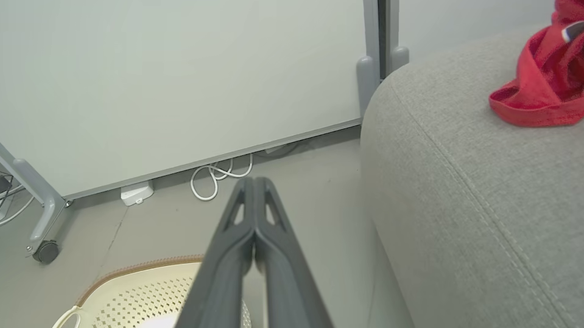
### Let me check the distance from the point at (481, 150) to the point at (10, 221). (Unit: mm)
Straight line: 1340 mm.

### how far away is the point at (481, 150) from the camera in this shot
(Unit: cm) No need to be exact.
26 cm or so.

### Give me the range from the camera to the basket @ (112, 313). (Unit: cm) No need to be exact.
49 cm.

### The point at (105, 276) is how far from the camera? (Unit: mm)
About 468 mm.

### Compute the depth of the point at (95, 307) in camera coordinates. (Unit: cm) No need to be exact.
Approximately 46 cm.

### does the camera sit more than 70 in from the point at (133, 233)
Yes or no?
No

